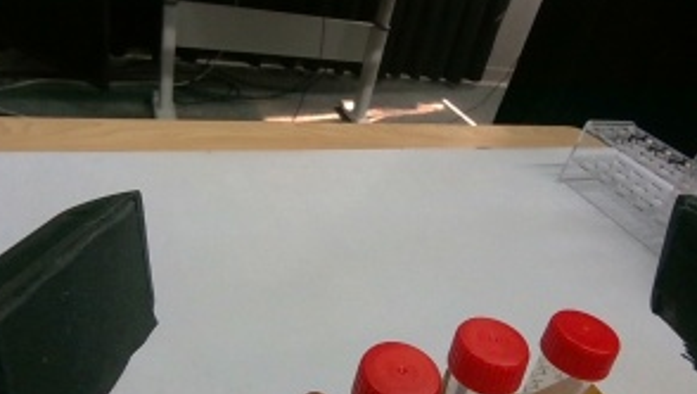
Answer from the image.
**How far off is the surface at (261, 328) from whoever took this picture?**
Approximately 30.0cm.

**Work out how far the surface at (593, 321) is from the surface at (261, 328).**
Approximately 19.2cm.

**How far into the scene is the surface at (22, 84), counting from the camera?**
Approximately 173.8cm.

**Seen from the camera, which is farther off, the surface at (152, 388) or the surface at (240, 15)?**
The surface at (240, 15).

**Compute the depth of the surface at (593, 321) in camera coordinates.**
Approximately 16.0cm.

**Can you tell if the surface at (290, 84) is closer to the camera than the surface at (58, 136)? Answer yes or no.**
No.

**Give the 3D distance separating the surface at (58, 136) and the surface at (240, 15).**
Approximately 139.2cm.

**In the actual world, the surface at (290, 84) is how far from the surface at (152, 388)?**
Approximately 209.4cm.

